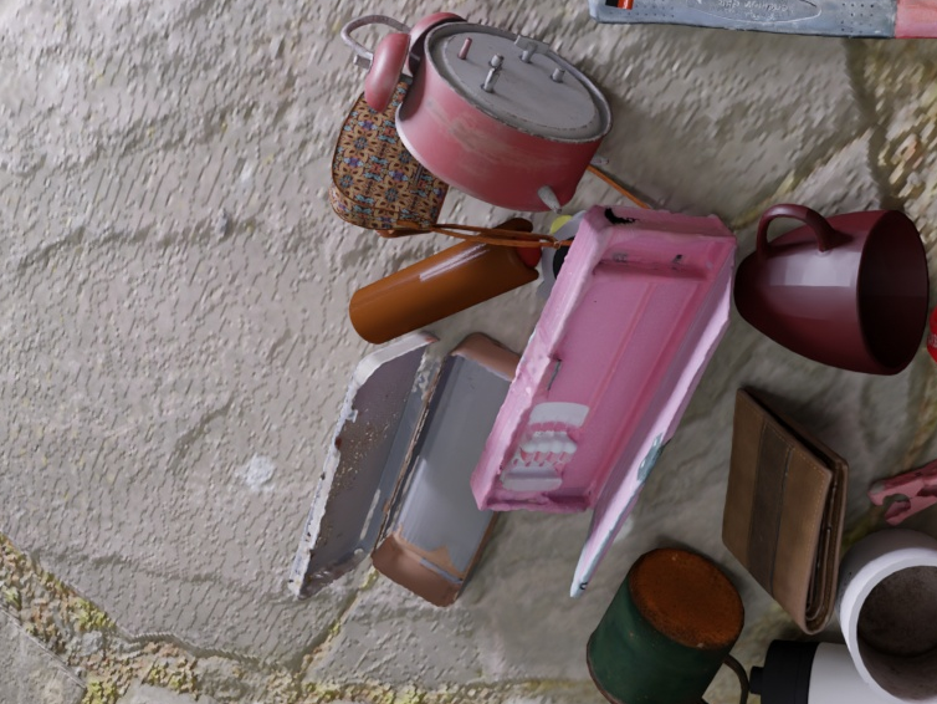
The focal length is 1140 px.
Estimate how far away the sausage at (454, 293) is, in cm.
72.4
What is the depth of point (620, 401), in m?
0.617
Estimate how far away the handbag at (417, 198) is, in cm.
67.5
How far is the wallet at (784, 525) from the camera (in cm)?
68.6
